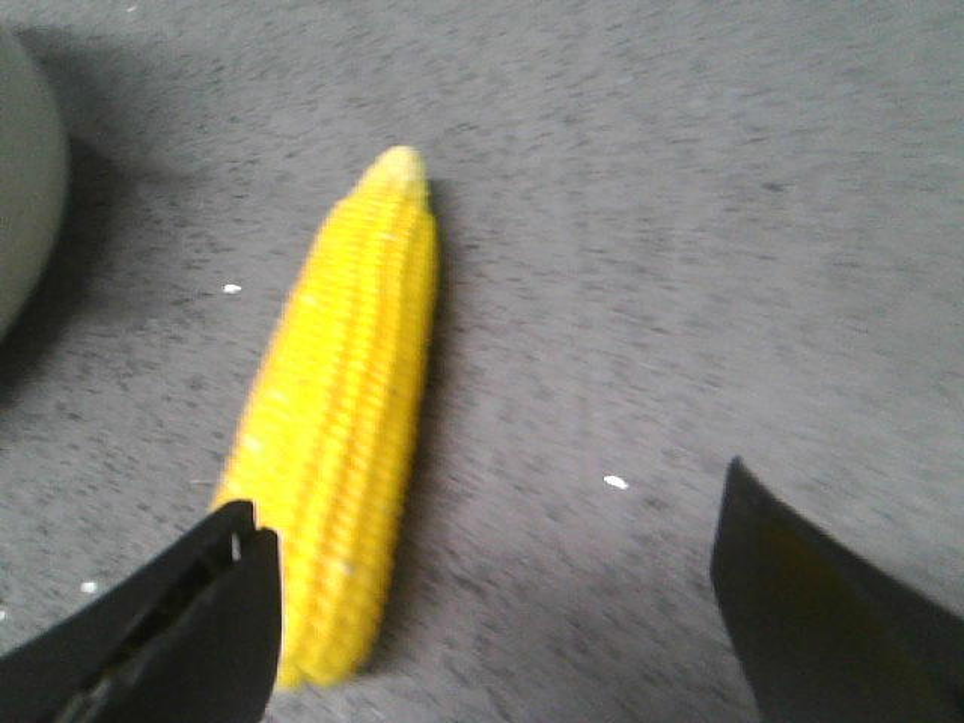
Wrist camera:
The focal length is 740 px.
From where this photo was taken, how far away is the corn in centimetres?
20.3
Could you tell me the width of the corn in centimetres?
5.0
